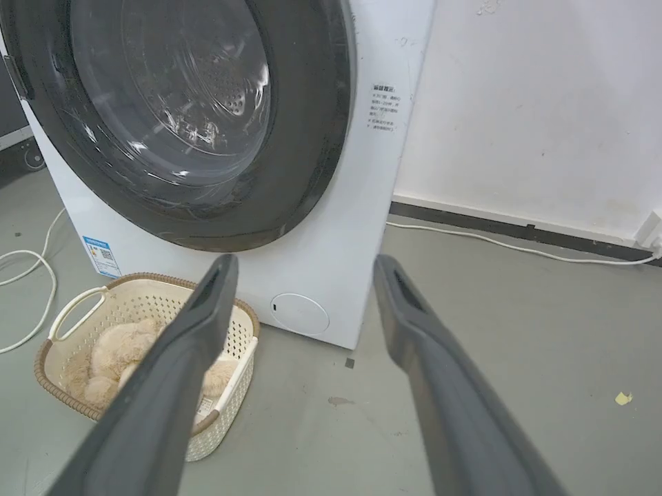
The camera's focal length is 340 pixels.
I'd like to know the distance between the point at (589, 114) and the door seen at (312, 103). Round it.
77 centimetres

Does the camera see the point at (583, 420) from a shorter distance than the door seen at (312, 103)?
No

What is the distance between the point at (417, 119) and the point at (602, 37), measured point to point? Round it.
39 centimetres

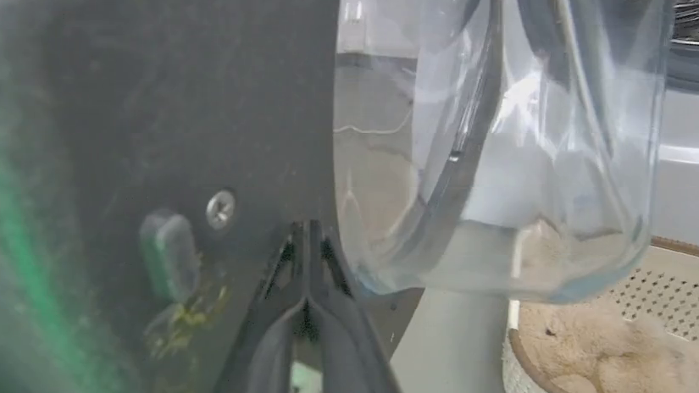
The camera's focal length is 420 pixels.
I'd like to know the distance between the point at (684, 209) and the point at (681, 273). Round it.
8 centimetres

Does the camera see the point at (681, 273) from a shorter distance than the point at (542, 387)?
No

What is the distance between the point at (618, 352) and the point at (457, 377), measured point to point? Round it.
20 centimetres

